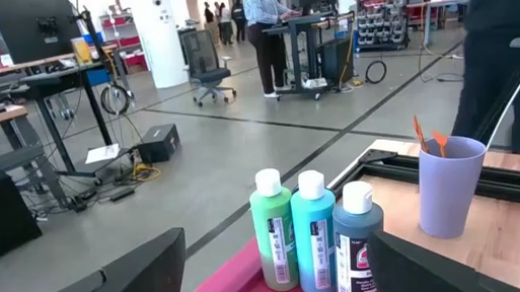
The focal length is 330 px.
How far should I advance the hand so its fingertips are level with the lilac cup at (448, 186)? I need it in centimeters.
30.6 cm in the pointing direction.

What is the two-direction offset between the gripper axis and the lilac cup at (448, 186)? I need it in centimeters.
It's 25.3 cm right and 9.1 cm down.

